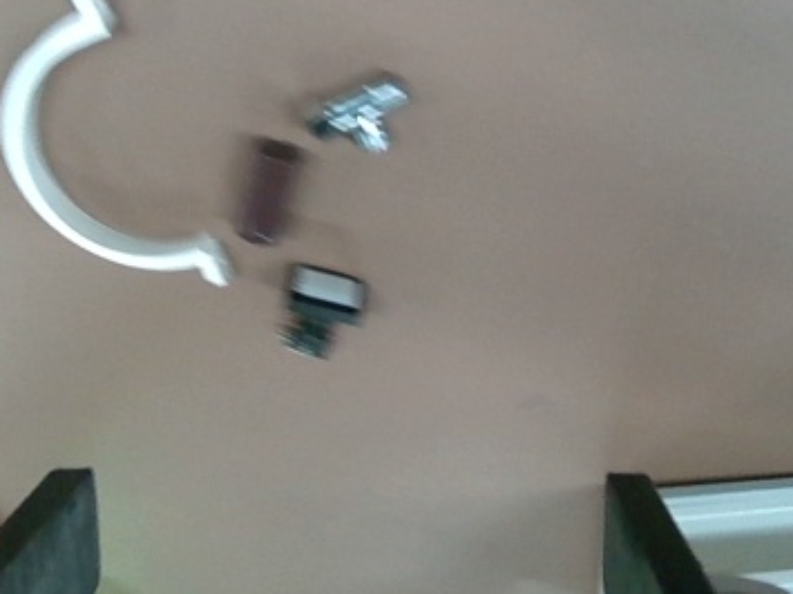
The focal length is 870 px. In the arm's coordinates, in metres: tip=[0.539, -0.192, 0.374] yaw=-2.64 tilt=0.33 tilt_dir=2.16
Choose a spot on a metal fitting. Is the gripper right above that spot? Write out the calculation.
Metal fitting: at (356, 112)
Where the gripper would land: (362, 38)
Gap right in the picture ≈ -0.005 m
Gap up in the picture ≈ -0.041 m
Picture right, in the arm's axes = (cos(yaw), sin(yaw)) = (cos(-2.64), sin(-2.64)) = (-0.877, -0.481)
Picture up, in the arm's axes = (-sin(yaw), cos(yaw)) = (0.481, -0.877)
Move = gap right × picture right + gap up × picture up = -0.005 × (-0.877, -0.481) + (-0.041) × (0.481, -0.877) = (-0.015, 0.038) m
New position = tip + move = (0.539, -0.192) + (-0.015, 0.038) = (0.524, -0.154) m
Distance to move = √((-0.015)² + 0.038²) = 0.041 m
Lined up (within 0.02 m)? 0.041 ≥ 0.02, so no
